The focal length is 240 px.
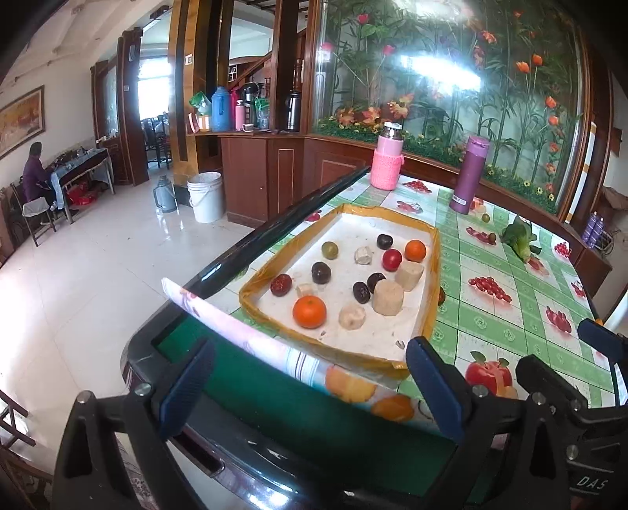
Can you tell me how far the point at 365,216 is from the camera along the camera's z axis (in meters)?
0.430

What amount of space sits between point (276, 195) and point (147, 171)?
2.772 meters

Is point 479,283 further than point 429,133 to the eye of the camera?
No

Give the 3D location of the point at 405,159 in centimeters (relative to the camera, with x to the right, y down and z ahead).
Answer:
(54.5, -63.9, 120.8)

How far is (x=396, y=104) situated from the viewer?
1.067 meters

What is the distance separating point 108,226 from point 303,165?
2.083m

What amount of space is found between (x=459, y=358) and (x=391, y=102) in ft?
4.554

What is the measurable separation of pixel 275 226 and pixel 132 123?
3.648 meters

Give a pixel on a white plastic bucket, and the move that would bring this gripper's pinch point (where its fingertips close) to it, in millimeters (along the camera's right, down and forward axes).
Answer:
[206, 196], offset (-825, -617, 1598)

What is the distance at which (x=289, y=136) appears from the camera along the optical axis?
137.3cm

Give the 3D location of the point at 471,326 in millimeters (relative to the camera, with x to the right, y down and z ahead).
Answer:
(218, 76, 267)

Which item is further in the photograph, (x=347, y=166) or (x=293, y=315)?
(x=347, y=166)

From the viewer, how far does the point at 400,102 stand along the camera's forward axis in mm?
1065

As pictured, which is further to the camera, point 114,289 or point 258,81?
point 258,81

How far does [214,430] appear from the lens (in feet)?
0.501

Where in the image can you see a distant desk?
[84, 161]

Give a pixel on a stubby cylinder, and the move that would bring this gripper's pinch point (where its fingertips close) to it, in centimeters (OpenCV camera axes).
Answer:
[388,297], offset (8.8, -0.3, 13.2)

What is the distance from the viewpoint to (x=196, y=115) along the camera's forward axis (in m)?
1.481

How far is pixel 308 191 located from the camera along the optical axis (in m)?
1.631

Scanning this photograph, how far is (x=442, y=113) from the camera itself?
1.019 m
